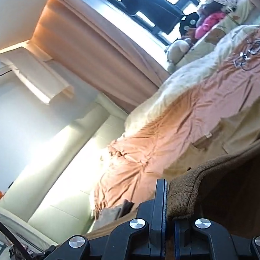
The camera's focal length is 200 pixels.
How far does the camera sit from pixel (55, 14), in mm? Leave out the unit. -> 1942
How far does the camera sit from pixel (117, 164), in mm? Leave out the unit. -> 1452
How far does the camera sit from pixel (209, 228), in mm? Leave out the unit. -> 73
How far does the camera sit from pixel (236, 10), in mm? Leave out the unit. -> 1454
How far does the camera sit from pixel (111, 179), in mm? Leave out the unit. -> 1308
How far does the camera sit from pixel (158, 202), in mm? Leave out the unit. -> 96
